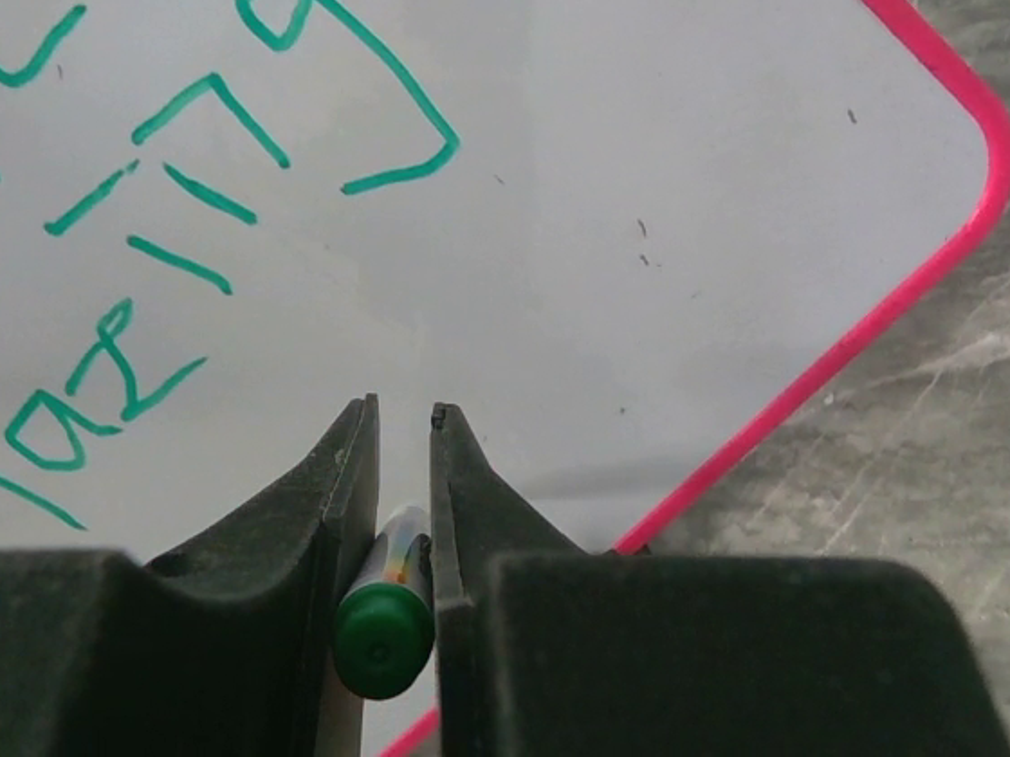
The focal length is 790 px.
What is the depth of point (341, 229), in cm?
18.8
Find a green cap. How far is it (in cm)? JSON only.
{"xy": [383, 622], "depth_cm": 8.1}
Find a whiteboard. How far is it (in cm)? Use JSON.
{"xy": [246, 157], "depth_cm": 18.3}
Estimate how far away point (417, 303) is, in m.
0.19
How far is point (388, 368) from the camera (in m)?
0.20
